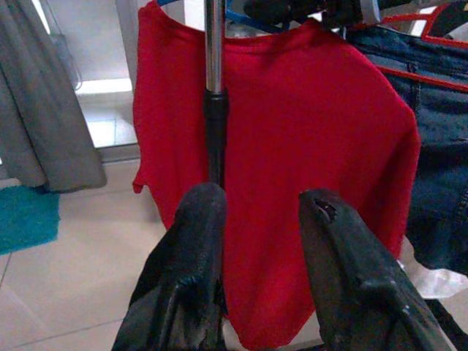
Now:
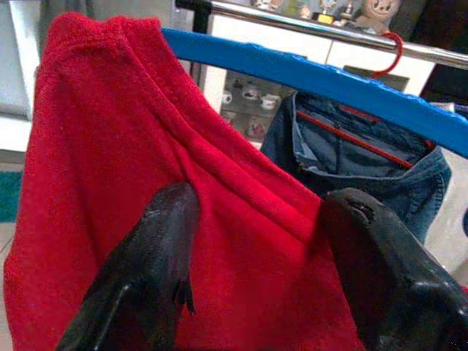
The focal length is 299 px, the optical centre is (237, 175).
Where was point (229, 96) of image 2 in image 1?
hidden
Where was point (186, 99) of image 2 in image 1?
moved
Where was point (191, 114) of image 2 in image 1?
moved
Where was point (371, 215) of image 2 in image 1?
on the gripper
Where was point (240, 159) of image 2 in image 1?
moved
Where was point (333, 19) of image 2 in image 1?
out of view
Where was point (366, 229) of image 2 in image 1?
on the gripper
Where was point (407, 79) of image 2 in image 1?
out of view
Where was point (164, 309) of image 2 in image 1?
on the gripper
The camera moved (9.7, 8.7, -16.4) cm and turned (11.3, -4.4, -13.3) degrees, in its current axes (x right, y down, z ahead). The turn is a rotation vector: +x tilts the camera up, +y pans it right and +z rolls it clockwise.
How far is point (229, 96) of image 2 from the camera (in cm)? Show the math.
Match in image 1: hidden, so can't triangulate
Depth ≈ 97.8 cm
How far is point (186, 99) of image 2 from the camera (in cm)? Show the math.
Match in image 1: it moved, so can't triangulate
Depth ≈ 9.1 cm
